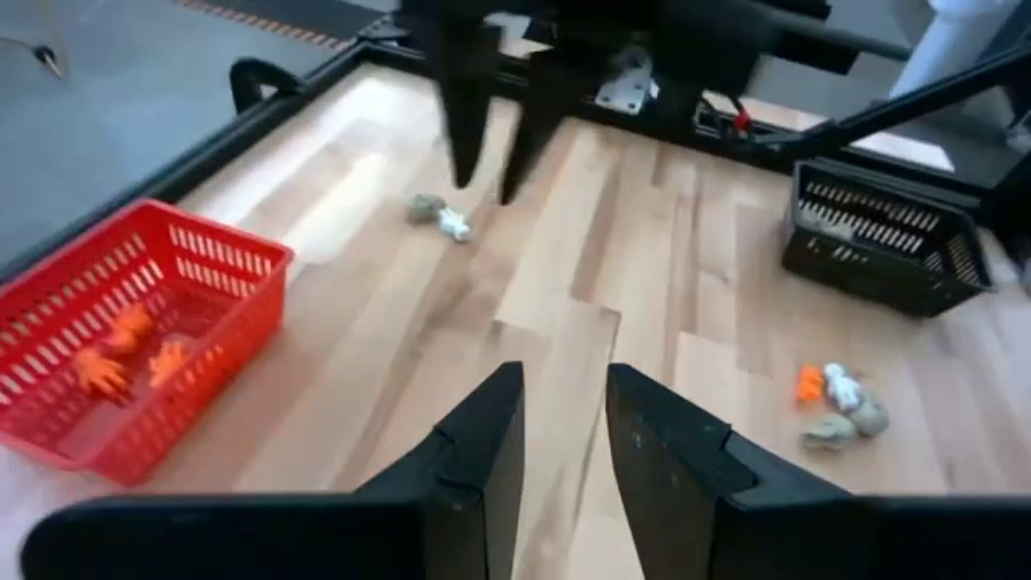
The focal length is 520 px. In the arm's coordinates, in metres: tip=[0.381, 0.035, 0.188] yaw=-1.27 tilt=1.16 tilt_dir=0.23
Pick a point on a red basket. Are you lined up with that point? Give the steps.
Red basket: at (163, 260)
Spot straight below the gripper: below the image
Error right in the image ≈ -0.226 m
Error up in the image ≈ 0.198 m
Image right, in the arm's axes = (cos(yaw), sin(yaw)) = (cos(-1.27), sin(-1.27)) = (0.296, -0.955)
Image up, in the arm's axes = (-sin(yaw), cos(yaw)) = (0.955, 0.296)
Move = error right × image right + error up × image up = -0.226 × (0.296, -0.955) + 0.198 × (0.955, 0.296) = (0.122, 0.274) m
New position = tip + move = (0.381, 0.035) + (0.122, 0.274) = (0.503, 0.309) m
Length of the move = √(0.122² + 0.274²) = 0.300 m
Lined up (within 0.02 m)? 0.300 ≥ 0.02, so no
